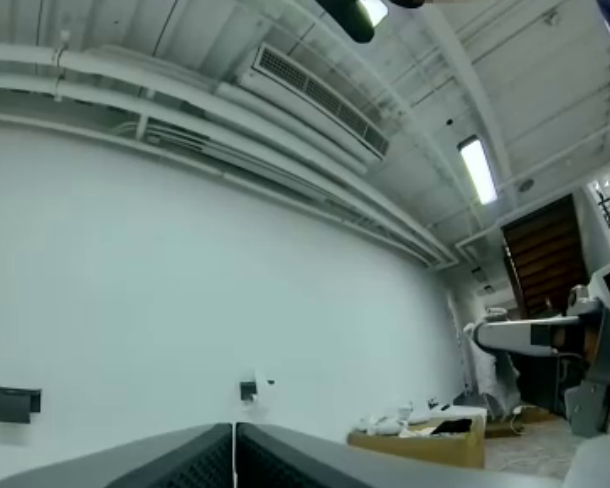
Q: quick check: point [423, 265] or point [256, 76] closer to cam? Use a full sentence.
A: In the depth comparison of point [423, 265] and point [256, 76], the closer one is point [256, 76].
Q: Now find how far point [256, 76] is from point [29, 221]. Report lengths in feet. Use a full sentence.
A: From point [29, 221] to point [256, 76] it is 5 feet.
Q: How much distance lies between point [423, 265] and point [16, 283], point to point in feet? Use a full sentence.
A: Measured in 3D, the distance from point [423, 265] to point [16, 283] is 18 feet.
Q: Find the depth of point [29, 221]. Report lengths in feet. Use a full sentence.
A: The z-distance from the camera to point [29, 221] is 3 feet.
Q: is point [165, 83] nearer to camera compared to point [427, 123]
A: yes
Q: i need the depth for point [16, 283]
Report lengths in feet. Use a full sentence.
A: The z-distance from the camera to point [16, 283] is 2 feet.
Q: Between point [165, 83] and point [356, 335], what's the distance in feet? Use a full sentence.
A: The vector from point [165, 83] to point [356, 335] has a length of 8 feet.
